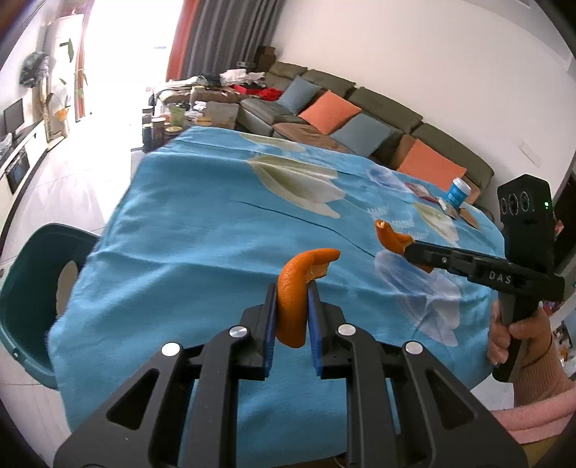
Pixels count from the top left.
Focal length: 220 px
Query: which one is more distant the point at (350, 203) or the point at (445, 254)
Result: point at (350, 203)
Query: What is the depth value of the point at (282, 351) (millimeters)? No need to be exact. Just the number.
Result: 123
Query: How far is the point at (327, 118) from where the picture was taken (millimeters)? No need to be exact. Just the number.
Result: 1637
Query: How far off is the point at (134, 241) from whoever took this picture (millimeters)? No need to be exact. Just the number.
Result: 143
